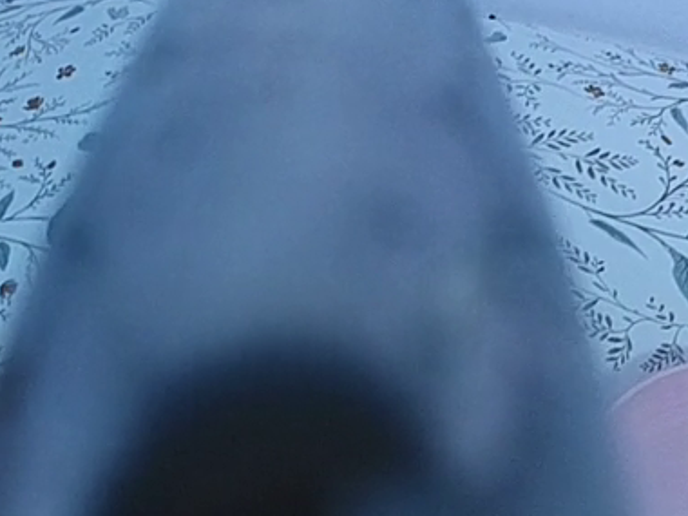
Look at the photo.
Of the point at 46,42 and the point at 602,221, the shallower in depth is the point at 602,221.
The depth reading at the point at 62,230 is 13.4 inches.
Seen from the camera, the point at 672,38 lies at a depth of 18.9 inches.
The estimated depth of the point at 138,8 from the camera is 19.2 inches.
